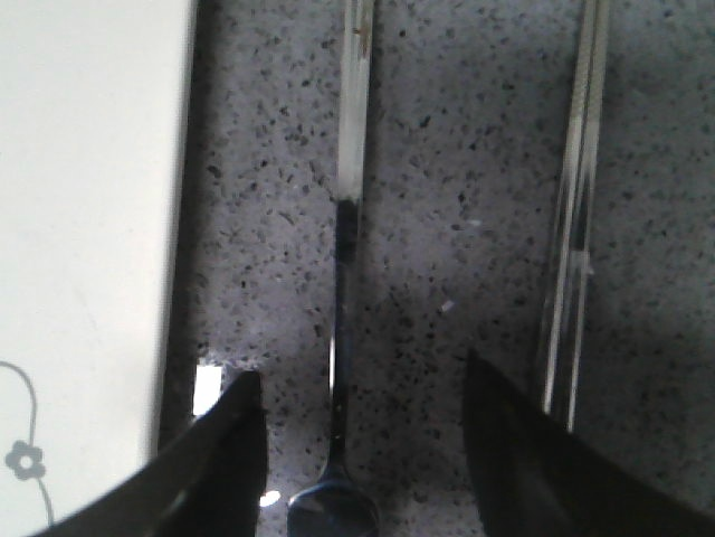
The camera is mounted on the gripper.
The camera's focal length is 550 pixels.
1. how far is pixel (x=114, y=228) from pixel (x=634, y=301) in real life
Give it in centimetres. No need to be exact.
The distance is about 15 cm.
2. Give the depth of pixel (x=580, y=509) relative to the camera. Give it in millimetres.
It's about 64 mm away.
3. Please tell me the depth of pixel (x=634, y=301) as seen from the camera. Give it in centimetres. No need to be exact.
Roughly 15 cm from the viewpoint.
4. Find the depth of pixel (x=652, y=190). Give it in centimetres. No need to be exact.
Close to 15 cm.
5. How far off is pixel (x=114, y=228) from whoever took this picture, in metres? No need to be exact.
0.16 m from the camera.
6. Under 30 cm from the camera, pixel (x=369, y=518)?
yes
